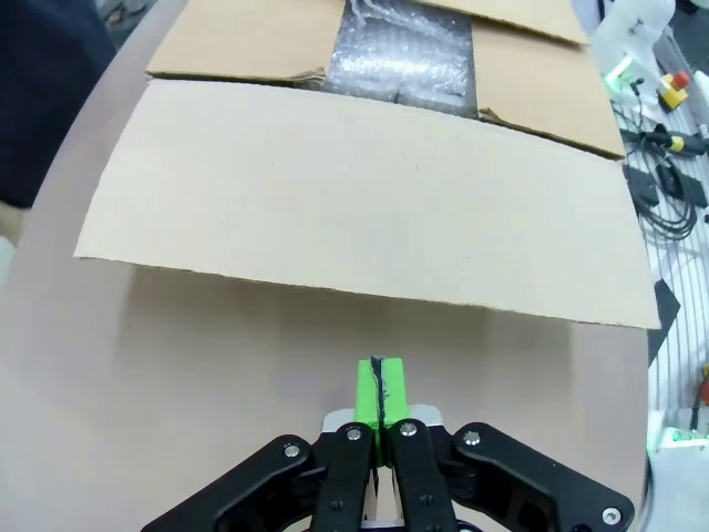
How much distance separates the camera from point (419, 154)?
0.710 ft

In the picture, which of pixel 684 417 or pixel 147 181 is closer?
pixel 147 181

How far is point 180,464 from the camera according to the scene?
0.236 metres

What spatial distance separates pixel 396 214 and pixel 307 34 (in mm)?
155

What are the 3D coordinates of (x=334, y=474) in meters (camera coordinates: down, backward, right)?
(0.051, -0.090, -0.004)

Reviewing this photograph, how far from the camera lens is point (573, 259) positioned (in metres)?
0.202

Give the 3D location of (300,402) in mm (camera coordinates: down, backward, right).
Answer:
(91, -262, -35)

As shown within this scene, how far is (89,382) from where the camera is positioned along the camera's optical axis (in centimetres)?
24.5

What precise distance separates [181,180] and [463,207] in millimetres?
149

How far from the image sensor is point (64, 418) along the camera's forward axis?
0.762ft

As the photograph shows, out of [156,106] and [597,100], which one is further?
[597,100]

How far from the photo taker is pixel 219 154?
0.659 ft

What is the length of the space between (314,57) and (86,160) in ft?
0.771

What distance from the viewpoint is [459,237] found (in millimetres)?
197

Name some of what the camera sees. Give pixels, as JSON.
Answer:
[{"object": "white block", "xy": [335, 419]}]

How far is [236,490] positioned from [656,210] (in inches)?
29.63

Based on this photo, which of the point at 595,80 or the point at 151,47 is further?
the point at 151,47

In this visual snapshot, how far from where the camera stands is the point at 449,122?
231mm
